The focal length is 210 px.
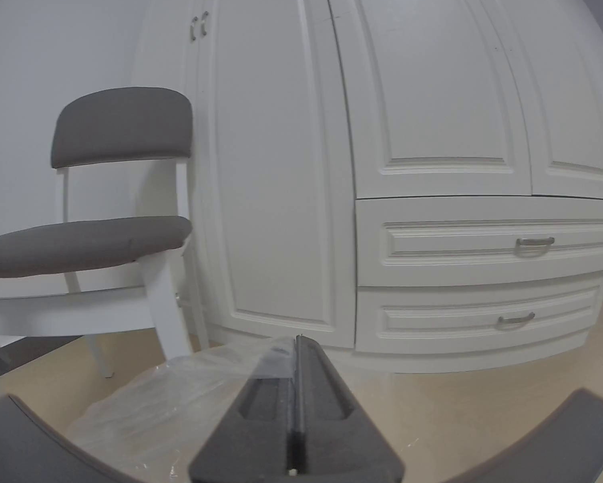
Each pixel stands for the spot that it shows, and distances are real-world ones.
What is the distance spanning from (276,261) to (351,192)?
234mm

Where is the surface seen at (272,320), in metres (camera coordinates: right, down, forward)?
(-0.077, 0.213, 0.536)

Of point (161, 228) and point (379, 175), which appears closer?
point (161, 228)

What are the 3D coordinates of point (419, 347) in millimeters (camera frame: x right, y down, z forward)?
(279, 250, 425)

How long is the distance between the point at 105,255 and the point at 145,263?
35 mm

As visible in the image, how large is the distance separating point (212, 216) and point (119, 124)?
0.34 metres

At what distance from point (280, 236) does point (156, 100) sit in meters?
0.48

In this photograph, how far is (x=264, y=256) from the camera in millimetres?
497

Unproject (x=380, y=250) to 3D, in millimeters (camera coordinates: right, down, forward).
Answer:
(158, 19, 403)

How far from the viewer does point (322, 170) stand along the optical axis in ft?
1.36

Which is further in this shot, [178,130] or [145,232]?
[178,130]

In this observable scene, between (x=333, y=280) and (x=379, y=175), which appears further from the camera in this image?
(x=333, y=280)

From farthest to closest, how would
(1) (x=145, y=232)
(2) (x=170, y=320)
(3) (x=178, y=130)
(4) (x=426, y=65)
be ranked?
(3) (x=178, y=130), (4) (x=426, y=65), (2) (x=170, y=320), (1) (x=145, y=232)

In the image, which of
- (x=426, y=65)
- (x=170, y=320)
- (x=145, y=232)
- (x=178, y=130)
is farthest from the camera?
(x=178, y=130)

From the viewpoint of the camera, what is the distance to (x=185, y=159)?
1.484 ft

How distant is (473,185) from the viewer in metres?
0.33

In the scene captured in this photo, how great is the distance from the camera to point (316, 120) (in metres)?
0.40

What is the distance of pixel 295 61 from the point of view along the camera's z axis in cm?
37.5

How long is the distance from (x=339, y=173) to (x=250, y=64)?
0.36 m

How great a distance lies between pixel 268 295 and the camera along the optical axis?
51.9 cm

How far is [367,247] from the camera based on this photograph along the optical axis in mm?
409

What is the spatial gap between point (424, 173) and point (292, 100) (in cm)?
31.7

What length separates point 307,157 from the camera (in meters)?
0.42
